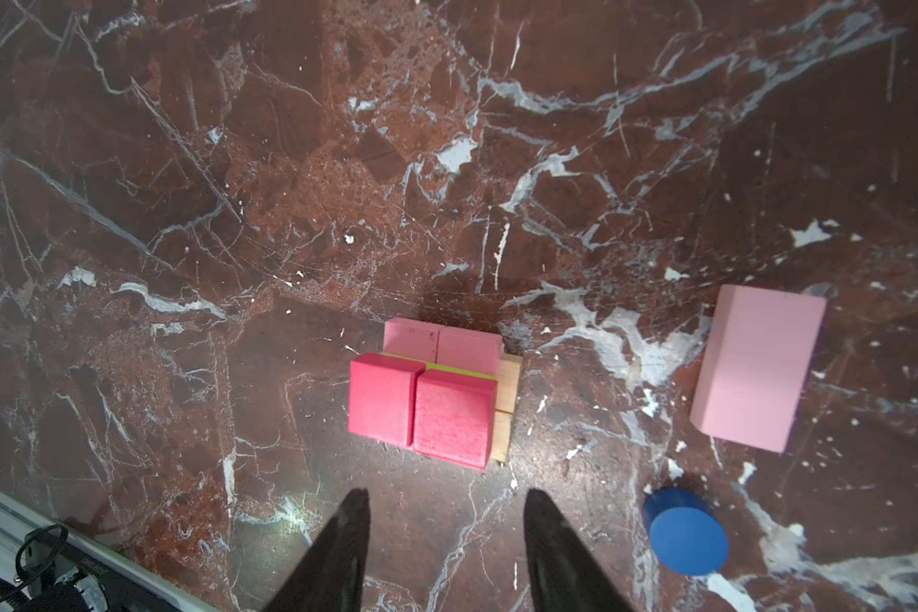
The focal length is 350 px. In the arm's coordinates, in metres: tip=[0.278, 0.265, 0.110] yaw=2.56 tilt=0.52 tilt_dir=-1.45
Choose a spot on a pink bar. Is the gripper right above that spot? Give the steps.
Pink bar: pixel (767, 324)
Going straight down, the gripper lands at: (476, 440)
Error right in the picture ≈ 0.107 m
Error up in the picture ≈ 0.041 m
Picture right, in the arm's axes = (cos(yaw), sin(yaw)) = (cos(2.56), sin(2.56)) = (-0.836, 0.549)
Picture up, in the arm's axes = (-sin(yaw), cos(yaw)) = (-0.549, -0.836)
Move = error right · picture right + error up · picture up = 0.107 · (-0.836, 0.549) + 0.041 · (-0.549, -0.836) = (-0.112, 0.024) m
Target = tip + move = (0.278, 0.265) + (-0.112, 0.024) = (0.166, 0.289) m
Length of the move = √((-0.112)² + 0.024²) = 0.115 m
Lined up (within 0.02 m)? 0.115 ≥ 0.02, so no
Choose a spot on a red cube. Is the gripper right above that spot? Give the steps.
Red cube: pixel (453, 398)
Going straight down, the gripper lands at: (476, 440)
Error right in the picture ≈ -0.009 m
Error up in the picture ≈ 0.014 m
Picture right, in the arm's axes = (cos(yaw), sin(yaw)) = (cos(2.56), sin(2.56)) = (-0.836, 0.549)
Picture up, in the arm's axes = (-sin(yaw), cos(yaw)) = (-0.549, -0.836)
Move = error right · picture right + error up · picture up = -0.009 · (-0.836, 0.549) + 0.014 · (-0.549, -0.836) = (0.000, -0.017) m
Target = tip + move = (0.278, 0.265) + (0.000, -0.017) = (0.278, 0.248) m
Length of the move = √(0.000² + (-0.017)²) = 0.017 m
Lined up (within 0.02 m)? 0.017 < 0.02, so yes
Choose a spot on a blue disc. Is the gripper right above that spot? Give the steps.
Blue disc: pixel (688, 539)
Going straight down, the gripper lands at: (476, 440)
Error right in the picture ≈ 0.085 m
Error up in the picture ≈ -0.049 m
Picture right, in the arm's axes = (cos(yaw), sin(yaw)) = (cos(2.56), sin(2.56)) = (-0.836, 0.549)
Picture up, in the arm's axes = (-sin(yaw), cos(yaw)) = (-0.549, -0.836)
Move = error right · picture right + error up · picture up = 0.085 · (-0.836, 0.549) + (-0.049) · (-0.549, -0.836) = (-0.044, 0.088) m
Target = tip + move = (0.278, 0.265) + (-0.044, 0.088) = (0.234, 0.353) m
Length of the move = √((-0.044)² + 0.088²) = 0.098 m
Lined up (within 0.02 m)? 0.098 ≥ 0.02, so no
